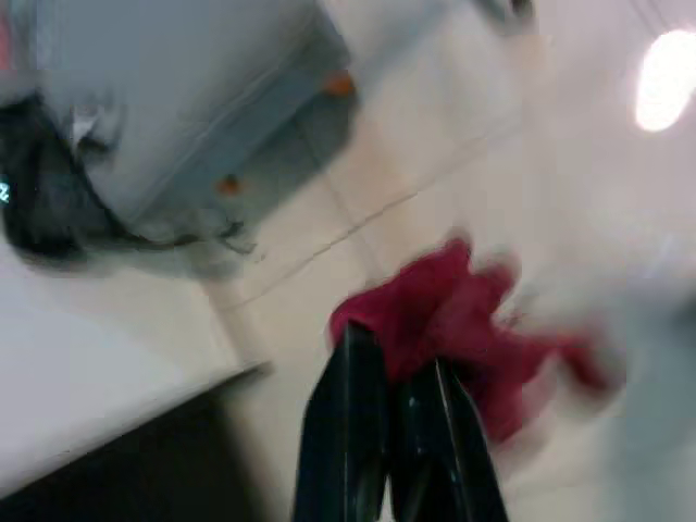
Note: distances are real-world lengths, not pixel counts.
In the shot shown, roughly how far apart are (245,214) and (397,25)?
510 millimetres

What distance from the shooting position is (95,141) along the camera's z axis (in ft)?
2.140

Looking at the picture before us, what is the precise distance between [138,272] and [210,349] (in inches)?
8.59

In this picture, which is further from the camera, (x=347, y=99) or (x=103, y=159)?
(x=347, y=99)

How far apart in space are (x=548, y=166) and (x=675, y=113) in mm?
188

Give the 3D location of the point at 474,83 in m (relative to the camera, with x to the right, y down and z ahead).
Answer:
(0.226, -0.311, 0.778)

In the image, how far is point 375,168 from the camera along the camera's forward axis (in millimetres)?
868

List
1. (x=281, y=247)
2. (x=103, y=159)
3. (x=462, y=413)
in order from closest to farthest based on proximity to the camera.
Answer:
(x=462, y=413) → (x=103, y=159) → (x=281, y=247)

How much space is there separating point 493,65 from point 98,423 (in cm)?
90.3

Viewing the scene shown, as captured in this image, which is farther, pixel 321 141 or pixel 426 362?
pixel 321 141

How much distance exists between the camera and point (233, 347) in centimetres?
99.4

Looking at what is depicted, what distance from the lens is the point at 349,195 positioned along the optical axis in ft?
2.948

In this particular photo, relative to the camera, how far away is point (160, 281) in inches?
36.34

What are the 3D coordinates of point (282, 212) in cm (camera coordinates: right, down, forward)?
(-14.4, -10.2, 97.3)

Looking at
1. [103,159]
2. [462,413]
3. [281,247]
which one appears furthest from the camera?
[281,247]

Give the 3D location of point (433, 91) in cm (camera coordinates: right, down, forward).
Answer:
(15.7, -30.6, 80.5)

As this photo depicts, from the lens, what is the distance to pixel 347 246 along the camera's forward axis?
0.912 meters

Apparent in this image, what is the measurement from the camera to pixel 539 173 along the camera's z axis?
0.767 meters

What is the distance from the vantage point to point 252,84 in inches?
23.71

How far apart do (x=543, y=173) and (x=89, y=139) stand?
2.403 ft

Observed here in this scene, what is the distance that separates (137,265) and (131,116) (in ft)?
1.220

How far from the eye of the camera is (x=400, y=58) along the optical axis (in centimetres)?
82.0

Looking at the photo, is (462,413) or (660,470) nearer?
(462,413)
